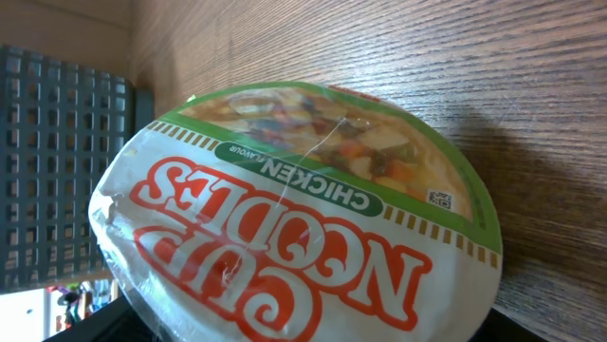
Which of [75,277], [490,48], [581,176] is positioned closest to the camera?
[581,176]

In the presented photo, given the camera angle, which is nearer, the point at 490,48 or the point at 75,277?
the point at 490,48

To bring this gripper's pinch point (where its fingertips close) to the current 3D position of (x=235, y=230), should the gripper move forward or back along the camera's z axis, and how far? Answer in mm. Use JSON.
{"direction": "back", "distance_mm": 26}

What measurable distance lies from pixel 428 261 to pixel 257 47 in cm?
23.1

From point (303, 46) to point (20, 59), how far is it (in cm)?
48.2

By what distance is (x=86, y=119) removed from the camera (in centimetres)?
49.4

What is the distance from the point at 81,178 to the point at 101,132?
8.1 centimetres

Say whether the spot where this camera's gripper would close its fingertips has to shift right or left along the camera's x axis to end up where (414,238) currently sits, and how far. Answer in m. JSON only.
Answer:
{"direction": "right", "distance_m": 0.026}

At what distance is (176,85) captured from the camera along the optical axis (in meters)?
0.434

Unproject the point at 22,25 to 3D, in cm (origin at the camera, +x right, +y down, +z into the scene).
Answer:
(-61.9, -32.1, 67.9)

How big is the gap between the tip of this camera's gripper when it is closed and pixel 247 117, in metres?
0.054

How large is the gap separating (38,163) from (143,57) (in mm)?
295

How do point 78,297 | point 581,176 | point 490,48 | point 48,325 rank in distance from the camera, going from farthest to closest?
1. point 48,325
2. point 78,297
3. point 490,48
4. point 581,176

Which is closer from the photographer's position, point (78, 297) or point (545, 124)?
point (545, 124)

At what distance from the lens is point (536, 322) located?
10.0 centimetres

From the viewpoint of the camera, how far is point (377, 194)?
77 millimetres

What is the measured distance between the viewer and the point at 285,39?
0.724ft

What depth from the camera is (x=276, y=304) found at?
5.8 centimetres

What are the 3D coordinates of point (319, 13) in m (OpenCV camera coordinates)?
(0.012, -0.097, 0.191)

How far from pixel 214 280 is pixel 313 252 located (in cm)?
2.1

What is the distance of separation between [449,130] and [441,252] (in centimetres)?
7.2

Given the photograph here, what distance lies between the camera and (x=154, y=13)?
573 millimetres

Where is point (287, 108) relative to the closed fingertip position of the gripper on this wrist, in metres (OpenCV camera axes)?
(-0.004, -0.055, 0.005)

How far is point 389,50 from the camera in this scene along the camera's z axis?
0.148 m

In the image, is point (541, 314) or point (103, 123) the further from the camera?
point (103, 123)

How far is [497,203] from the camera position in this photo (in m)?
0.109

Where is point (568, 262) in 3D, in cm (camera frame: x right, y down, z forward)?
(8.3, 2.9, 9.4)
